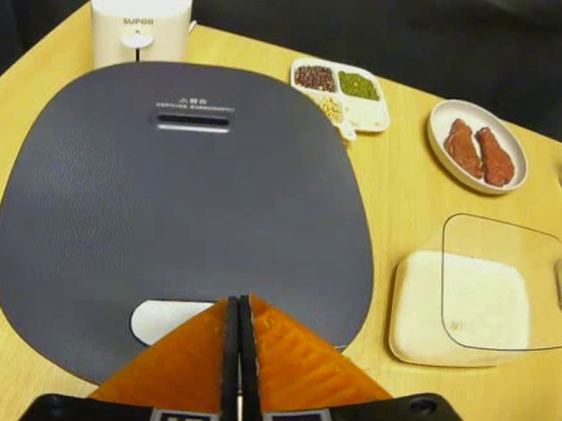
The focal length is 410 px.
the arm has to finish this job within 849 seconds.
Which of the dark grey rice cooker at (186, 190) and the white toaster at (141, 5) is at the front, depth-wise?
The dark grey rice cooker, by the look of it.

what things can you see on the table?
there's a big dark grey appliance, a white supor appliance, a divided tray of beans, a bowl with two reddish-brown pieces, and a pale box-like thing with a clear panel by it.

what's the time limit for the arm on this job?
849 seconds

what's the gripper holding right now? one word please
nothing

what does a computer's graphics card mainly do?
it handles the calculations needed to draw images on the screen.

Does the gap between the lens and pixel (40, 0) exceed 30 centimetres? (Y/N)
Y

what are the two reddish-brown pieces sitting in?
they're in a round, pale bowl on the table.

